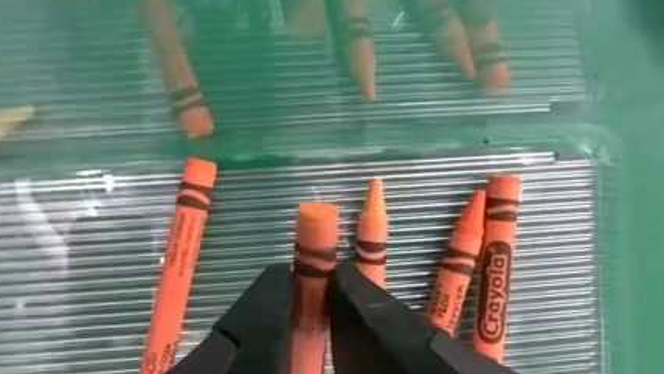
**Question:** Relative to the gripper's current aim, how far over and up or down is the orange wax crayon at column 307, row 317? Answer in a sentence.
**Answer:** Slide 0.3 centimeters to the left and 0.0 centimeters down.

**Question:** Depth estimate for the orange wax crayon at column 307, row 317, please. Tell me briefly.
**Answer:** Roughly 10.0 centimeters from the viewpoint.

